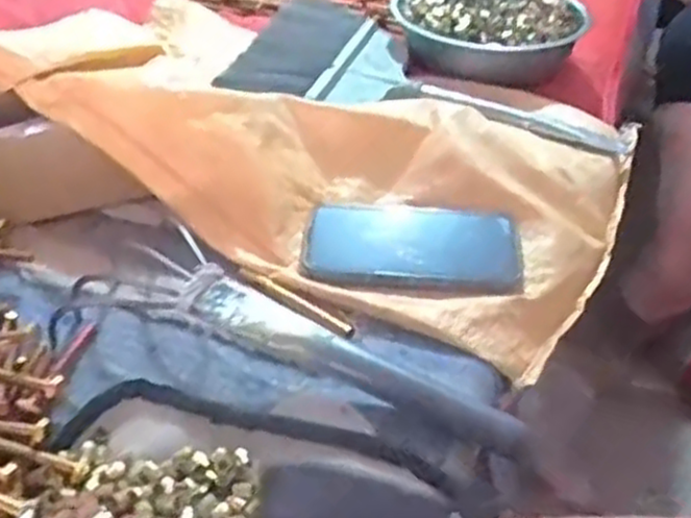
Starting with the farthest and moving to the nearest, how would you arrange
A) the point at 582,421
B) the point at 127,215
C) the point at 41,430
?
the point at 582,421, the point at 127,215, the point at 41,430

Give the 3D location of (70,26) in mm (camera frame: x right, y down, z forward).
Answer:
(-238, -202, 714)

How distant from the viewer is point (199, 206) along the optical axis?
605 millimetres

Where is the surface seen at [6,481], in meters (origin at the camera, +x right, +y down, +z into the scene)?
(-0.170, 0.112, 0.421)

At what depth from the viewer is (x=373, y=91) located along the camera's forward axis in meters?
0.774

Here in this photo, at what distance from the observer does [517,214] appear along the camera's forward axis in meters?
0.639

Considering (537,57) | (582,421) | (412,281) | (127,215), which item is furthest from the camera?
(582,421)

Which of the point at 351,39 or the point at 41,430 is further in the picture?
the point at 351,39

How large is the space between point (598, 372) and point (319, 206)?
69.1cm

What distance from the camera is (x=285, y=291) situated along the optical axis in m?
0.577

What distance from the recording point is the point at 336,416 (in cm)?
49.0

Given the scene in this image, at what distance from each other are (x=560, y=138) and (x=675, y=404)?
611mm

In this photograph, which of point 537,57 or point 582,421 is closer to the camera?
point 537,57

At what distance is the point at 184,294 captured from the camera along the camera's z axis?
1.646ft

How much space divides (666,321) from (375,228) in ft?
2.362

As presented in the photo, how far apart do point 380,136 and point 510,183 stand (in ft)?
0.382

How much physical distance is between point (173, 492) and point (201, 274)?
5.66 inches

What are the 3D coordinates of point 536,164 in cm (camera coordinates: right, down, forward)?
(16.4, -8.2, 67.6)

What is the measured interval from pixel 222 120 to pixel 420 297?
7.95 inches

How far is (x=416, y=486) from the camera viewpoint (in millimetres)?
443

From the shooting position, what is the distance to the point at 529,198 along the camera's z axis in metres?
0.642

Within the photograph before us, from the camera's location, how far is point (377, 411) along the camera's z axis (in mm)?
488

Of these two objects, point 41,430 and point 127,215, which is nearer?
point 41,430
